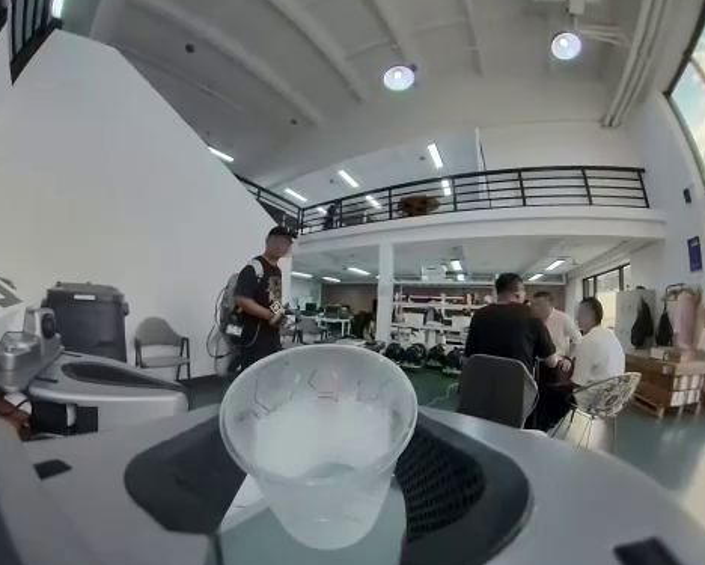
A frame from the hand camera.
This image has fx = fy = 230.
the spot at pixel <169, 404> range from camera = 0.1 m
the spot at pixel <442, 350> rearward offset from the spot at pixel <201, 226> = 1.5 m
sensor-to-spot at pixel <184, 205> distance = 2.0 m
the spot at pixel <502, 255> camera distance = 4.5 m
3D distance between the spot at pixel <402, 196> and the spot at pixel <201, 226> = 4.2 m
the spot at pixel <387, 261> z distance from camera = 4.4 m
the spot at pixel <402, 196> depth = 5.0 m
